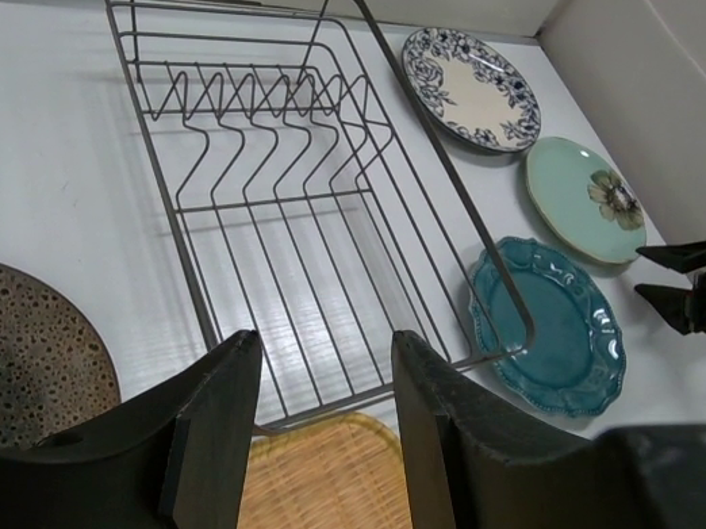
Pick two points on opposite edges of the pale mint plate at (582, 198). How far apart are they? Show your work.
Physical span ≈ 19.2 cm
Opposite edges: (533, 149), (636, 253)
Span in the image = √((636 − 533)² + (253 − 149)²) = 146 px
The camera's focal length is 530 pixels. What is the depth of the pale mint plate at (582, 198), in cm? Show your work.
Depth = focal length × physical span / span in the image = 530 × 19.2 / 146 = 69.7 cm
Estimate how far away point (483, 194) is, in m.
0.644
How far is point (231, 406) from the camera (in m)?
0.114
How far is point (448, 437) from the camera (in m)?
0.076
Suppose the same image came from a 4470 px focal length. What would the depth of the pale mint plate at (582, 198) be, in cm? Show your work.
Depth = focal length × physical span / span in the image = 4470 × 19.2 / 146 = 587.8 cm
